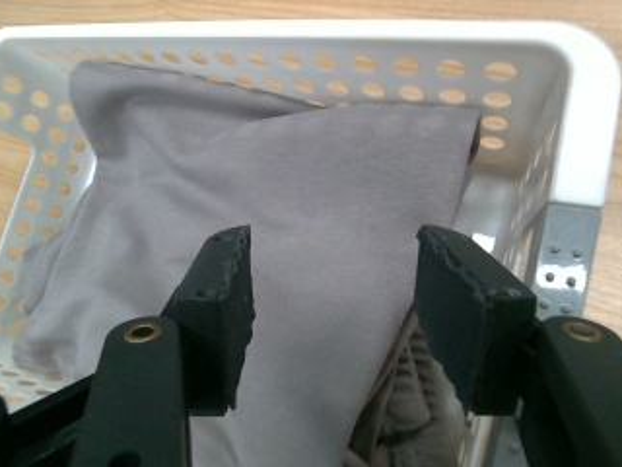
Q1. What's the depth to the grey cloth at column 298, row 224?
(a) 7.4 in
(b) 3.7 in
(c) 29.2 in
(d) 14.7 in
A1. (a)

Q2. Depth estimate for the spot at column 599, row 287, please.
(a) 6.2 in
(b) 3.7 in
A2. (a)

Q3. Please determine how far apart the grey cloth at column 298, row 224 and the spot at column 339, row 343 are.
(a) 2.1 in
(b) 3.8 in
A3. (a)

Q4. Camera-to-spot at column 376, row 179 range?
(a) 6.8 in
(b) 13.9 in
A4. (a)

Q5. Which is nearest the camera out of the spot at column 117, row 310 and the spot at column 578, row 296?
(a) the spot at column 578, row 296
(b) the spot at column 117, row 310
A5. (a)

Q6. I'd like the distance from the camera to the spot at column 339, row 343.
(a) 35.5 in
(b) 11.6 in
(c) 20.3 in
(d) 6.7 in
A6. (d)

